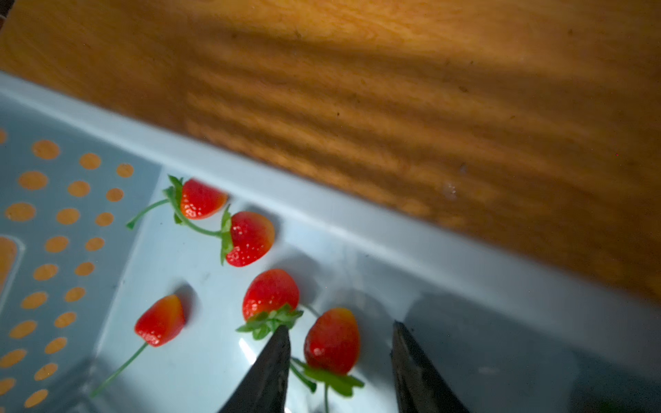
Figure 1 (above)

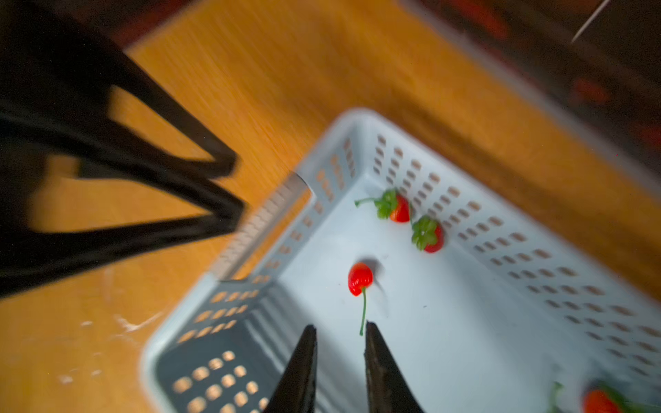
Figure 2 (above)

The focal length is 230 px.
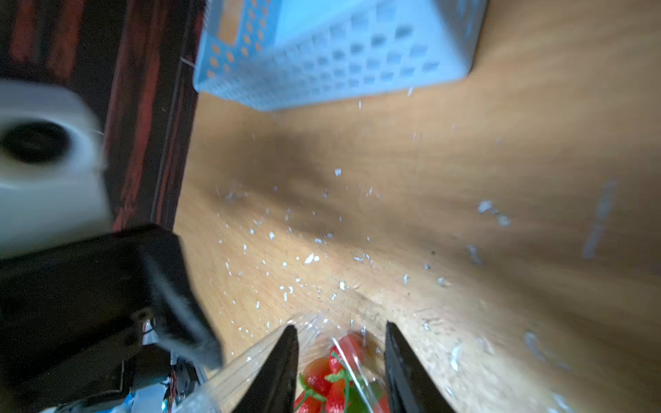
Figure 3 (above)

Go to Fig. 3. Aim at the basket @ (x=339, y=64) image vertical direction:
Up.
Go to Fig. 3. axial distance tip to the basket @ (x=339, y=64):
12.3 centimeters.
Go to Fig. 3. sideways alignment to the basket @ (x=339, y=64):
Right: 0.4 centimeters.
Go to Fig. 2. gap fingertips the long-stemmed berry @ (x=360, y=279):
11.1 centimeters.
